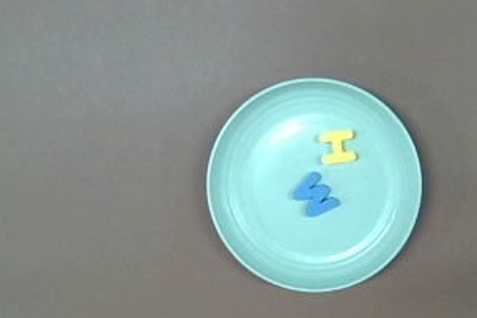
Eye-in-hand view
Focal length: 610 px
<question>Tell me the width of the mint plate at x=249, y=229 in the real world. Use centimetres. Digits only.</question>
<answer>20.1</answer>
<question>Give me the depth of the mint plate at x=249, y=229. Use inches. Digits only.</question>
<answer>23.4</answer>
